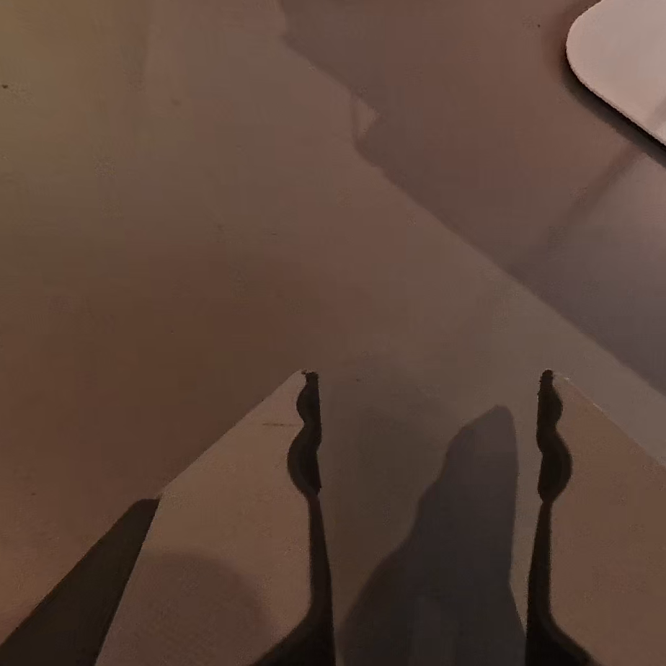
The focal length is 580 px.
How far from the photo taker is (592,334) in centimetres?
17.4

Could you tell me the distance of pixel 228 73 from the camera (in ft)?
0.810

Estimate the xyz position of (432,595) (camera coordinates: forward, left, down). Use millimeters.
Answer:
(142, -27, 70)

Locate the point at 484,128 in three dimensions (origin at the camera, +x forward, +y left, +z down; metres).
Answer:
(0.222, -0.059, -0.073)

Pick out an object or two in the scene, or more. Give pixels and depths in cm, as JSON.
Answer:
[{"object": "grey tabletop", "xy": [39, 225], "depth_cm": 21.8}]

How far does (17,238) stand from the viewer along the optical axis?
217 mm

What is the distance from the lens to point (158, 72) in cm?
25.0

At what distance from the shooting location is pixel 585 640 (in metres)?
0.060

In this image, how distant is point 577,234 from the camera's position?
0.636 ft

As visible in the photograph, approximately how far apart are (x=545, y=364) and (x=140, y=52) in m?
0.193

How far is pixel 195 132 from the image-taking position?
0.233 metres

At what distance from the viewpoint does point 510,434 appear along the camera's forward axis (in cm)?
16.1
